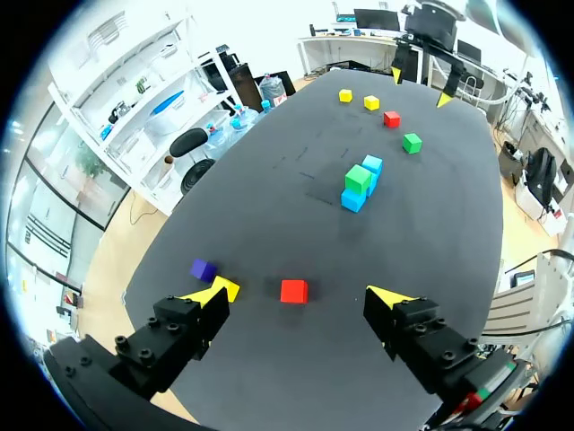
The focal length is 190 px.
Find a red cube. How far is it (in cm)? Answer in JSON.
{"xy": [293, 289], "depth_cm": 23.2}
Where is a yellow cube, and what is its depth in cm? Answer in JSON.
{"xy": [371, 102], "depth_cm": 40.6}
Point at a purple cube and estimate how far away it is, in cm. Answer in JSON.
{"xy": [204, 269], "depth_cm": 27.6}
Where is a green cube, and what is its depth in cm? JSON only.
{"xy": [357, 179], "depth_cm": 25.6}
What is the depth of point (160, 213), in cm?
158.6
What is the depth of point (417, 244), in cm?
24.5
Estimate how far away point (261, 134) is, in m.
0.469
